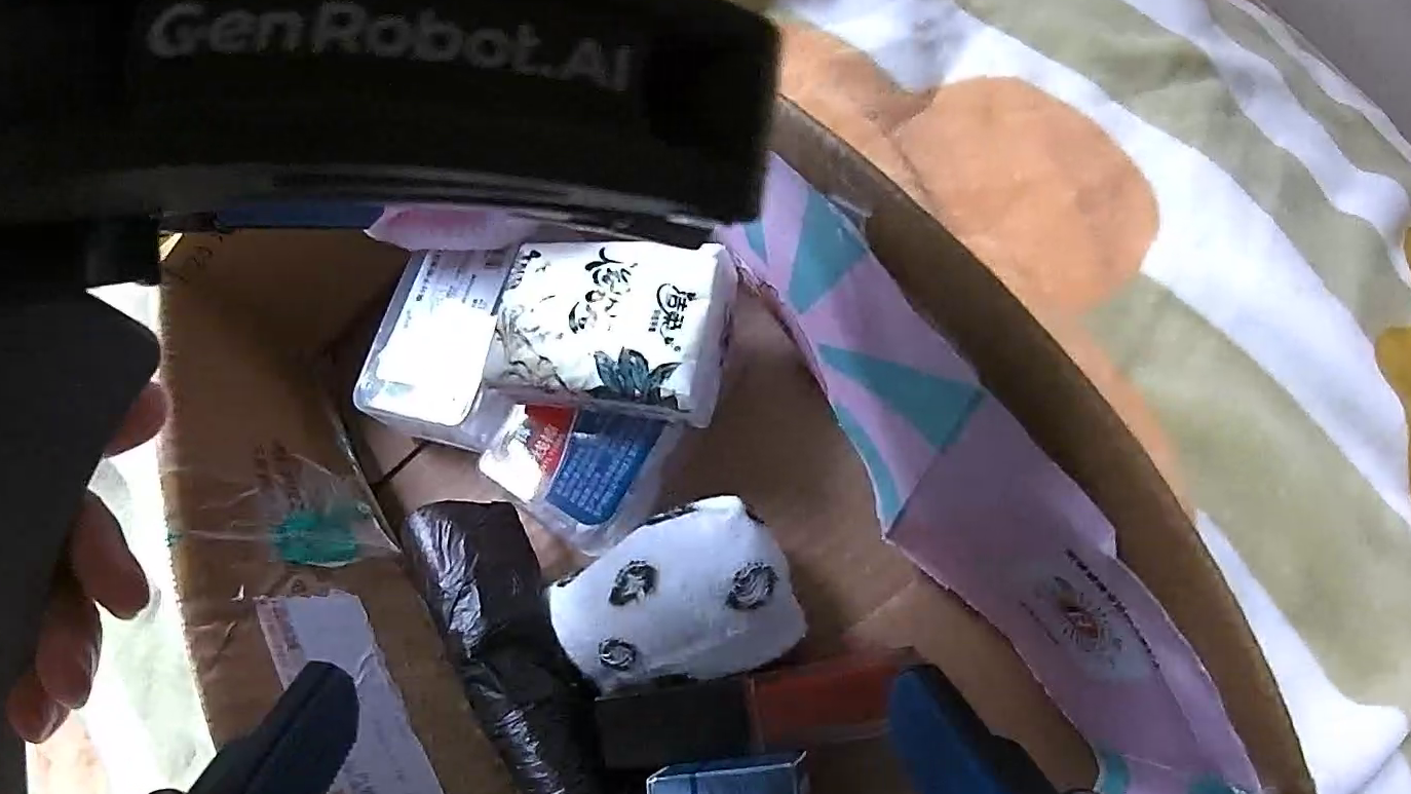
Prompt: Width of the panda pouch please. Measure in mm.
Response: 41 mm

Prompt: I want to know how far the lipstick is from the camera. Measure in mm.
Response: 143 mm

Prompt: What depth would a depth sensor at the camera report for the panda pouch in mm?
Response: 147 mm

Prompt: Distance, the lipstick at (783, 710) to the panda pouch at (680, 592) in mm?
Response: 39 mm

